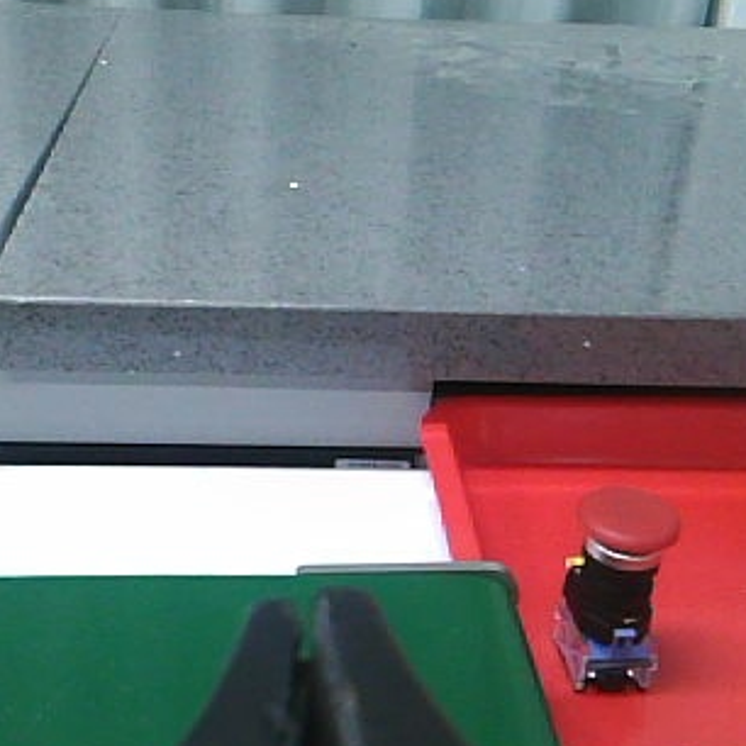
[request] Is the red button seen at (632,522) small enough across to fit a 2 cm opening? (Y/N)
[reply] N
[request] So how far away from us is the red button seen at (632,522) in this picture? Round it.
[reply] 18 in
